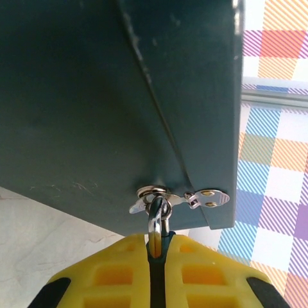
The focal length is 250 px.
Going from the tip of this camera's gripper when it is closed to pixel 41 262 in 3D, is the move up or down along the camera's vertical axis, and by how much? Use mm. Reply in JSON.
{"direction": "down", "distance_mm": 41}

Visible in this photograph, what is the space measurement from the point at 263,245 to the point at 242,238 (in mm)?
53

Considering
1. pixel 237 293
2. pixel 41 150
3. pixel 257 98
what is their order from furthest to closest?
pixel 257 98 → pixel 41 150 → pixel 237 293

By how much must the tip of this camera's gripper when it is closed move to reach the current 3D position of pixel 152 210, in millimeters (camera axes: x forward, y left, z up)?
(0, 2, 15)

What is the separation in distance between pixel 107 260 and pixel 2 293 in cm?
12.6

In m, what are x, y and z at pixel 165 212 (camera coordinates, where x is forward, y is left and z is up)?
(0.095, -0.004, -0.022)

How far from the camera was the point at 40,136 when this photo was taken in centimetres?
7.4

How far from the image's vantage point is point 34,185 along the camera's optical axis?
0.112 m

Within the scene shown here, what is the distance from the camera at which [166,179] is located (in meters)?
0.094

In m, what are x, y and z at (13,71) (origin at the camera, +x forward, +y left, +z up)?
(0.052, 0.029, 0.017)

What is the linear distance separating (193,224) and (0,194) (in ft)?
0.384

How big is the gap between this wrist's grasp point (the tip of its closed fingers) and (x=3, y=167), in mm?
67

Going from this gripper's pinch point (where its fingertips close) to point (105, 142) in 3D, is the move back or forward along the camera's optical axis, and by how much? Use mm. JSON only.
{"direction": "back", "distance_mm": 18}

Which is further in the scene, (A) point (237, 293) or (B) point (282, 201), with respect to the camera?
(B) point (282, 201)

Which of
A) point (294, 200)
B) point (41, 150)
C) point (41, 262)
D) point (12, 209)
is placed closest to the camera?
point (41, 150)

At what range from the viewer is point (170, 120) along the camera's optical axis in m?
0.062

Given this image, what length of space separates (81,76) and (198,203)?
2.90 inches

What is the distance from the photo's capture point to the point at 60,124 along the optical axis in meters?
0.068

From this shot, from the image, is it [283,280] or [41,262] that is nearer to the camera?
[41,262]

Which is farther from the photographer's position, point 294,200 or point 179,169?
point 294,200

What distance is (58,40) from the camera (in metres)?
0.045

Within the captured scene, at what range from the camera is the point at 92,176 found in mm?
98

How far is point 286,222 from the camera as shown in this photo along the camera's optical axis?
65.7 cm

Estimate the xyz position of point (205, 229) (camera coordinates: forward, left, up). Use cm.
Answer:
(71.0, -14.6, -21.5)

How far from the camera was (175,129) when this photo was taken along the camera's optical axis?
66mm

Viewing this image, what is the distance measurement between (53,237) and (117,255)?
131 mm

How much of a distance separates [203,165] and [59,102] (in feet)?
0.153
